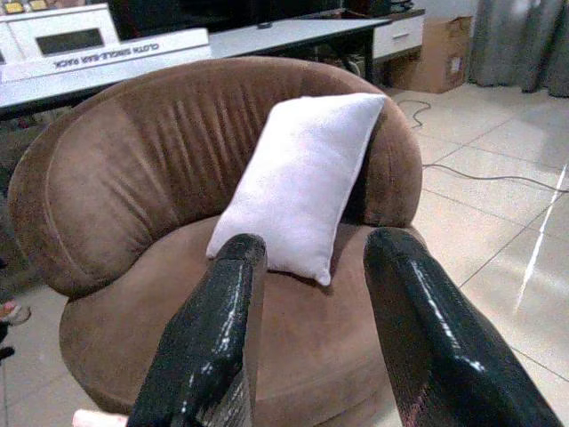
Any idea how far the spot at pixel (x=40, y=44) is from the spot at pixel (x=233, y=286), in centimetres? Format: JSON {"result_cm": 181.2}
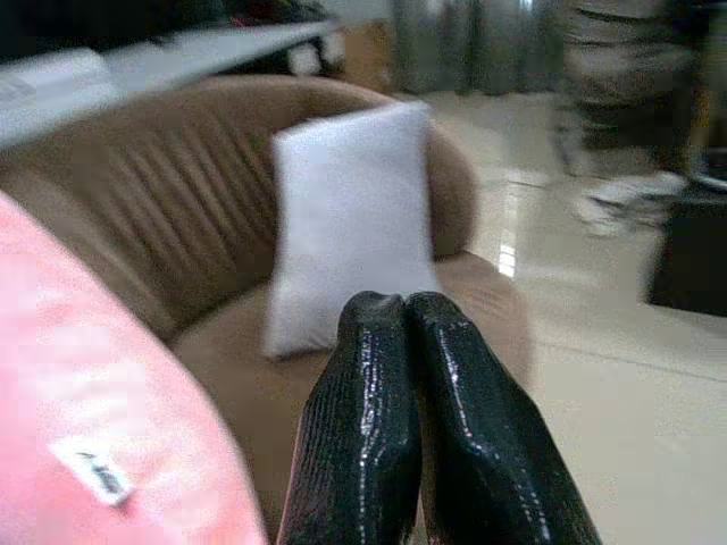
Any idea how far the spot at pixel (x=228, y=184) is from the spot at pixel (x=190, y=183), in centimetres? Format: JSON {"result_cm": 6.6}
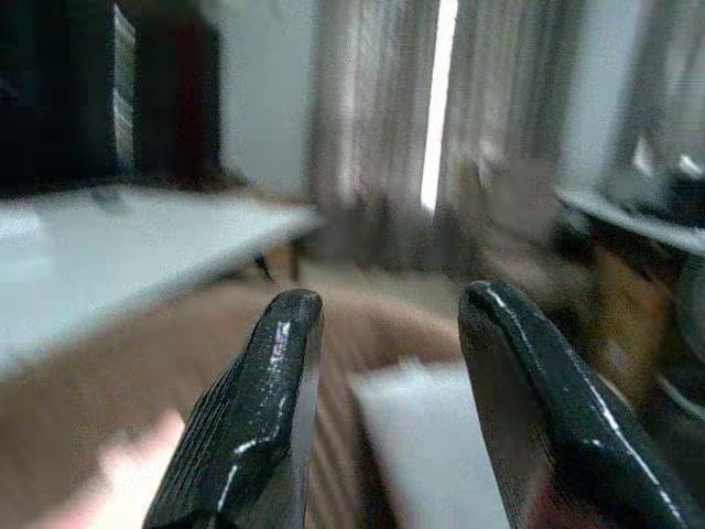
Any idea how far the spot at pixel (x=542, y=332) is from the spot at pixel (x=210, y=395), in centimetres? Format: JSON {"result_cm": 5.4}
